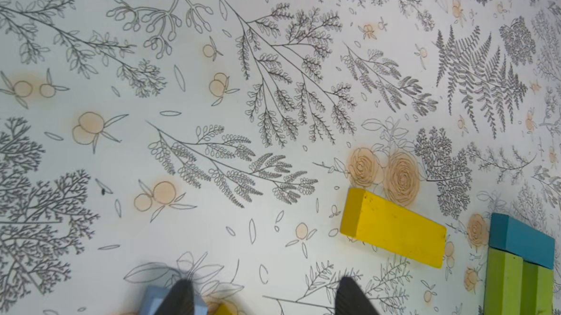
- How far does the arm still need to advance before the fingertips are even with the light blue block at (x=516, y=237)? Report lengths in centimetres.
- 14.8 cm
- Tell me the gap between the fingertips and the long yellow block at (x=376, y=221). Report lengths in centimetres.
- 14.1 cm
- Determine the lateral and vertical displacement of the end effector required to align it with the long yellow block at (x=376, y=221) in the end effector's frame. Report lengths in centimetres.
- 7.7 cm right, 6.8 cm down
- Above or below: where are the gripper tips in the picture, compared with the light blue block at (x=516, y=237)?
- below
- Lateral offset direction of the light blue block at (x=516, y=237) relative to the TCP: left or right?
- right
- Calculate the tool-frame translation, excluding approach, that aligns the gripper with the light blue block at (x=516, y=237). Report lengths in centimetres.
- 23.3 cm right, 13.8 cm down
